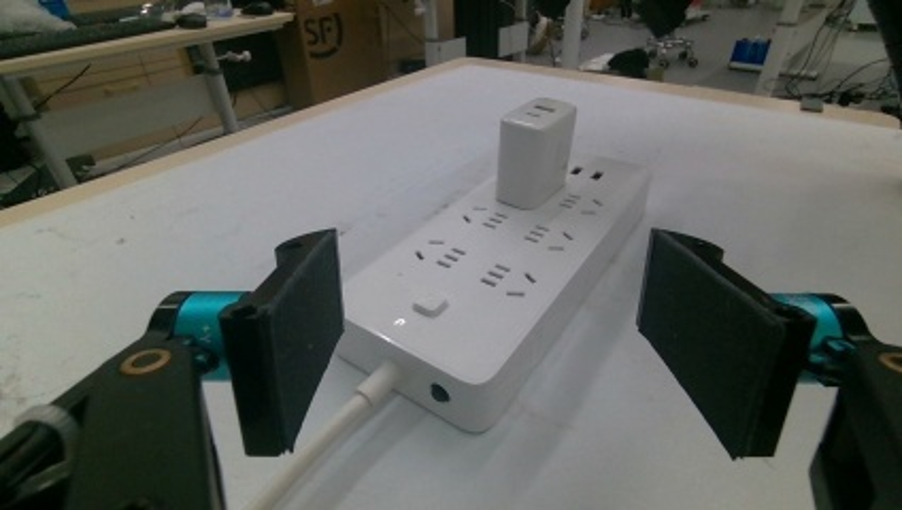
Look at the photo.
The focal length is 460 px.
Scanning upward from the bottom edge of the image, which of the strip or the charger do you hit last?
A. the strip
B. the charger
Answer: B.
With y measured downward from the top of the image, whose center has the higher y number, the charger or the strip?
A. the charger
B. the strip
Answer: B.
